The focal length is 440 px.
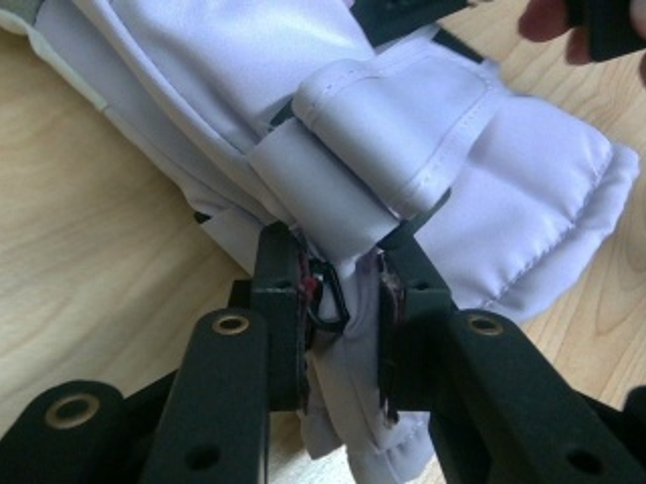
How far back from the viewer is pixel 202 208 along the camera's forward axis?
0.374 ft

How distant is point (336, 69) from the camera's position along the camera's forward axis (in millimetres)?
83

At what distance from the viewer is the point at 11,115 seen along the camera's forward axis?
12.6 centimetres

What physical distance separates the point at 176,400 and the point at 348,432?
49mm

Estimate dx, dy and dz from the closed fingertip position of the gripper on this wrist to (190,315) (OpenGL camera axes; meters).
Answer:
(-0.039, -0.013, -0.008)

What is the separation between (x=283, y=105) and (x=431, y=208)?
0.116ft

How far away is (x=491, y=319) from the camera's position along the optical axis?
0.245ft

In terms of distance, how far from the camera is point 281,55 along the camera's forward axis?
0.088 m

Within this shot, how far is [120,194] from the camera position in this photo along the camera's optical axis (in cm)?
12.9

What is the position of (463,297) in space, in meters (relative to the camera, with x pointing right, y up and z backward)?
(0.031, -0.013, -0.101)

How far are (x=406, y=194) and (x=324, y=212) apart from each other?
1.6 centimetres

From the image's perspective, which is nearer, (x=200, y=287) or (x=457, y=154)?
(x=457, y=154)

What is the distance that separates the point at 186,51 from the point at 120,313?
0.070 m

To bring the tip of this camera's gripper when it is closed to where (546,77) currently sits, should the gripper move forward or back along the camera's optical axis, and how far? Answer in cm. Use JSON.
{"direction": "forward", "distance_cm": 13.5}

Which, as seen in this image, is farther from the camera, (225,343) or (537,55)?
(537,55)

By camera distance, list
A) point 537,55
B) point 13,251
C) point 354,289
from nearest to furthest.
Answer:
point 354,289
point 13,251
point 537,55

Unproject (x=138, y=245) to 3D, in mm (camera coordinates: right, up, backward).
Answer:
(-54, -1, -125)

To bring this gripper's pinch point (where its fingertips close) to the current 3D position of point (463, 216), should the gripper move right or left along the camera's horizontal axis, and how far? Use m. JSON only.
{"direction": "right", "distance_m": 0.031}

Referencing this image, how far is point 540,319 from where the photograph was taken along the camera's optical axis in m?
0.172

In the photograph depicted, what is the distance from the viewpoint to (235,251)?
120 millimetres

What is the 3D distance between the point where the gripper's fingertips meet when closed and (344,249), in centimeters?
2.9

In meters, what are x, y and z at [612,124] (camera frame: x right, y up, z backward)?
(0.159, 0.065, -0.253)

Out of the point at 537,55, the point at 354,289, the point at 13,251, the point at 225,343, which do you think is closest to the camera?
the point at 225,343

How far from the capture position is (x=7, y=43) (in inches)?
5.34

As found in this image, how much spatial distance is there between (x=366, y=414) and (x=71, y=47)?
119mm

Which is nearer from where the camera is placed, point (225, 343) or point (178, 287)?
point (225, 343)

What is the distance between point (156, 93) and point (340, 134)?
4.2 cm
